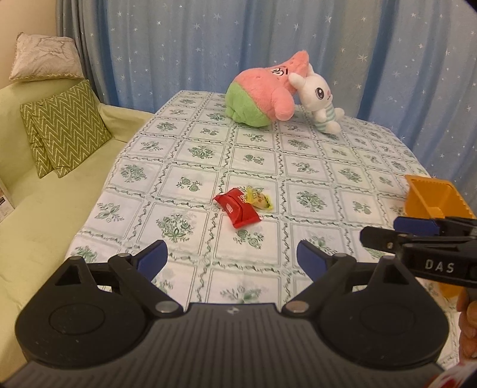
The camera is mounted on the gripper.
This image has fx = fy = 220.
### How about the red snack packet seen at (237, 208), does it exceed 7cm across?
No

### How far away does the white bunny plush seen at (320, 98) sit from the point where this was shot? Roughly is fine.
About 46cm

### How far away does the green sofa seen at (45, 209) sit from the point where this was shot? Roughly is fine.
About 65cm

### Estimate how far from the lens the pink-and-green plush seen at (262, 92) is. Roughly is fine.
About 44cm

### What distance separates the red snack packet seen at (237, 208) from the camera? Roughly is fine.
About 29cm

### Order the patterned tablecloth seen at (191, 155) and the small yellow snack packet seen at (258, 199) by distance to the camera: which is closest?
The small yellow snack packet

